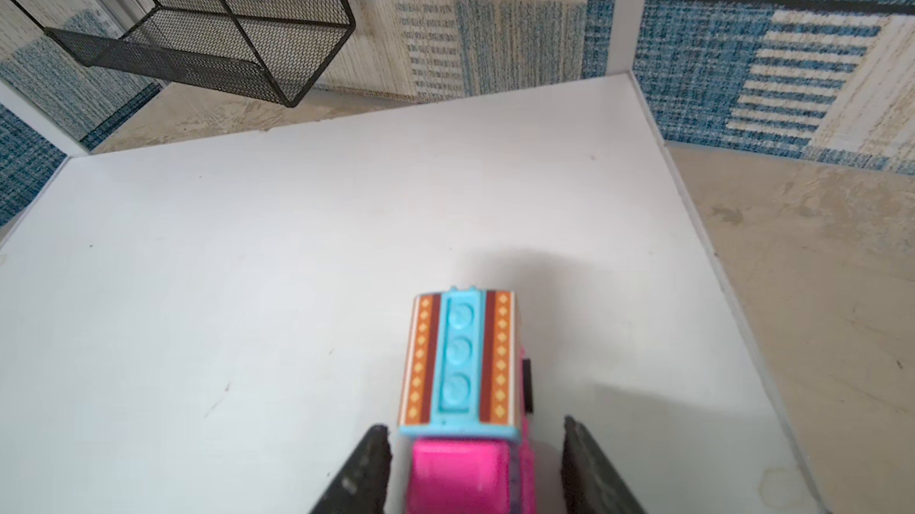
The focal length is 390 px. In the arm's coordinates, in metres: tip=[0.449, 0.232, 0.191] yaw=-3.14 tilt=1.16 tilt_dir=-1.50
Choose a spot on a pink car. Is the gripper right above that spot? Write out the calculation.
Pink car: at (463, 366)
Going straight down, the gripper lands at: (472, 451)
Offset right in the image ≈ 0.001 m
Offset up in the image ≈ 0.011 m
Image right, in the arm's axes = (cos(yaw), sin(yaw)) = (cos(-3.14), sin(-3.14)) = (-1.000, -0.002)
Image up, in the arm's axes = (-sin(yaw), cos(yaw)) = (0.002, -1.000)
Move = offset right × image right + offset up × image up = 0.001 × (-1.000, -0.002) + 0.011 × (0.002, -1.000) = (-0.001, -0.011) m
New position = tip + move = (0.449, 0.232) + (-0.001, -0.011) = (0.448, 0.221) m
Length of the move = √((-0.001)² + (-0.011)²) = 0.011 m
Lined up (within 0.02 m)? 0.011 < 0.02, so yes
